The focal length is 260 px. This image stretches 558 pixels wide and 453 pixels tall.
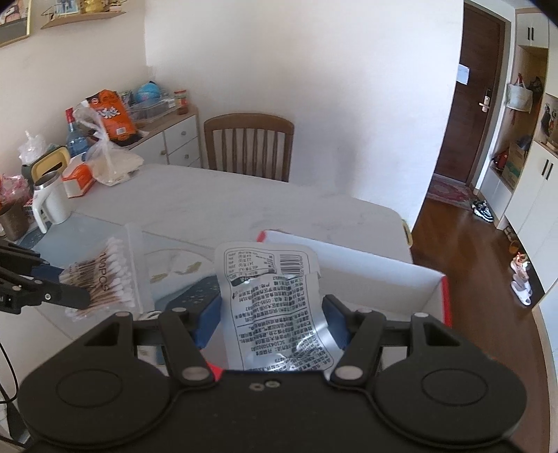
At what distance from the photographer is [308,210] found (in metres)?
0.56

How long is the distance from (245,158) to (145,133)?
507 millimetres

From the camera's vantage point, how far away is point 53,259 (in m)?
0.42

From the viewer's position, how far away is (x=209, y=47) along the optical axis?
95.7 cm

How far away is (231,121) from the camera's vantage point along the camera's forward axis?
3.537 ft

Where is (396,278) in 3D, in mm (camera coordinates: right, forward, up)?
(165, 325, -50)

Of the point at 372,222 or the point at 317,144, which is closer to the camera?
the point at 372,222

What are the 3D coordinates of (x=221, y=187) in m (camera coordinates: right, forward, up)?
(-0.128, 0.620, 0.131)

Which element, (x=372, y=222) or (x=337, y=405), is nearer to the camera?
(x=337, y=405)

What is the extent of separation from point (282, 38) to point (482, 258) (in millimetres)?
1989

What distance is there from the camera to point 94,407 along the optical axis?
0.127ft

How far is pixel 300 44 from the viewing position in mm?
889

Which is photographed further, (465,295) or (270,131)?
(465,295)

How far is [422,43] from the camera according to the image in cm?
74.4

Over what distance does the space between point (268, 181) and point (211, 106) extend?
0.79 metres

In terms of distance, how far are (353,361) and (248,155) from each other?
125.0 centimetres

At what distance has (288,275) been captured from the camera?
13.5 centimetres

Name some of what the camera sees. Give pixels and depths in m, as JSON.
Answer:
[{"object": "silver snack packet", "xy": [268, 299], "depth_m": 0.125}]
